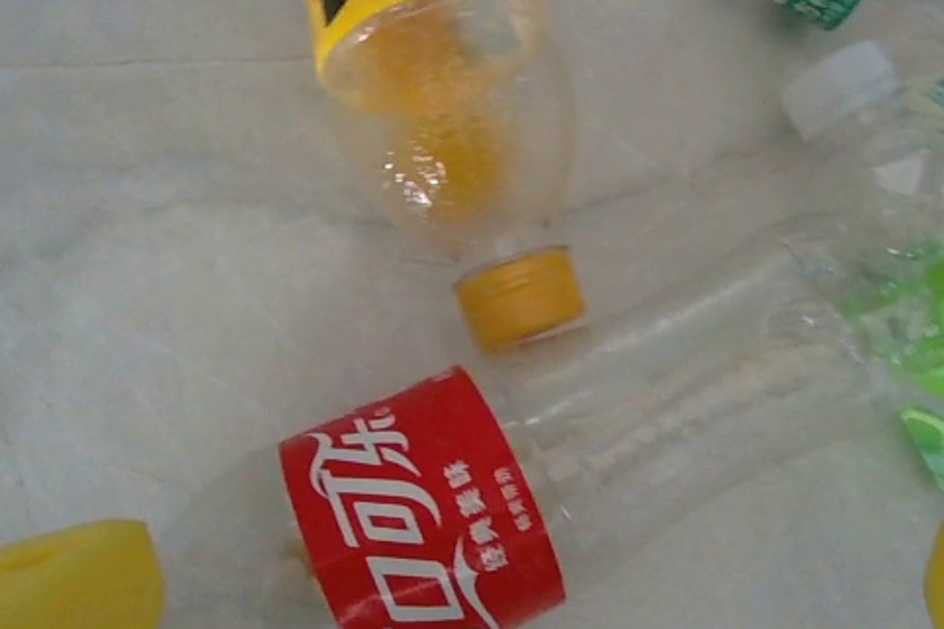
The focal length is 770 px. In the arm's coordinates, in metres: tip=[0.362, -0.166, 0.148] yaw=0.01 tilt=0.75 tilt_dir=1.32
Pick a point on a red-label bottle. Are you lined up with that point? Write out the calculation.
Red-label bottle: at (421, 532)
Going straight down, the gripper lands at: (464, 529)
Error right in the picture ~ -0.009 m
Error up in the picture ~ 0.000 m
Picture right, in the arm's axes = (cos(yaw), sin(yaw)) = (cos(0.01), sin(0.01)) = (1.000, 0.010)
Picture up, in the arm's axes = (-sin(yaw), cos(yaw)) = (-0.010, 1.000)
Move = error right * picture right + error up * picture up = -0.009 * (1.000, 0.010) + 0.000 * (-0.010, 1.000) = (-0.009, 0.000) m
Goal = tip + move = (0.362, -0.166) + (-0.009, 0.000) = (0.353, -0.166) m
Length of the move = sqrt((-0.009)**2 + 0.000**2) = 0.009 m
Lined up (within 0.02 m)? 0.009 < 0.02, so yes
